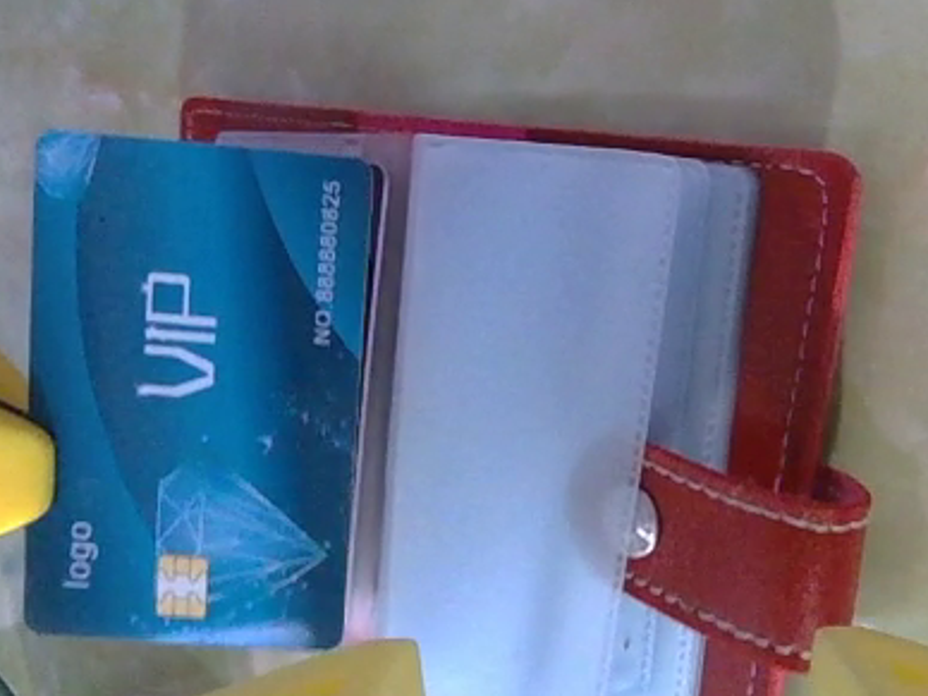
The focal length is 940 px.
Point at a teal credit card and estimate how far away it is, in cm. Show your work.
Location: (199, 395)
Edges: (177, 641), (211, 144)
Size in the image = sqrt((211 - 177)^2 + (641 - 144)^2) = 498 px
Actual size: about 8.5 cm
Depth = focal length * actual size / size in the image = 940 * 8.5 / 498 = 16.0 cm
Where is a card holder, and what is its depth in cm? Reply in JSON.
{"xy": [785, 336], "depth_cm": 12.0}
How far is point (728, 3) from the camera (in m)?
0.134
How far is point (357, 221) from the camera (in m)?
0.155
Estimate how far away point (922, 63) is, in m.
0.117
